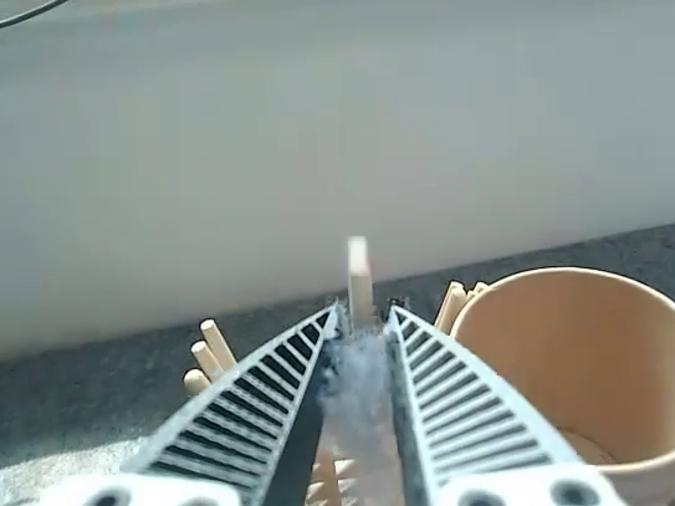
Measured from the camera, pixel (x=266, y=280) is 449 mm away.
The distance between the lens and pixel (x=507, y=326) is 201 mm.
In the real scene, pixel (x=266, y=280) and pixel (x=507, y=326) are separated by 274 mm, point to point.
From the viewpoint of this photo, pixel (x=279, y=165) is 389 mm away.
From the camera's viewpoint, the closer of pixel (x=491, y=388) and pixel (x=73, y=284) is pixel (x=491, y=388).
